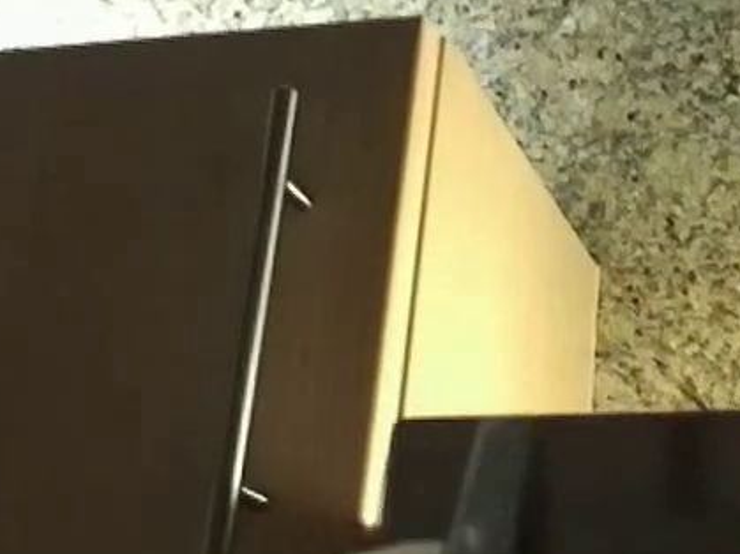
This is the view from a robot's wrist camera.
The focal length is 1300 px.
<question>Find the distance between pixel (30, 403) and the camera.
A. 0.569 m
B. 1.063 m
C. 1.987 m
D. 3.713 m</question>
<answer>A.</answer>
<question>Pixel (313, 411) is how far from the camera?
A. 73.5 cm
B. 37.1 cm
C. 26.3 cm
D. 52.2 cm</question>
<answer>D.</answer>
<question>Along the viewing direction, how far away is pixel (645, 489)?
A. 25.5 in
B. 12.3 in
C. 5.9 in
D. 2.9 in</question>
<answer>B.</answer>
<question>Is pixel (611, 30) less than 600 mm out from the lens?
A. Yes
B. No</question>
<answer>B.</answer>
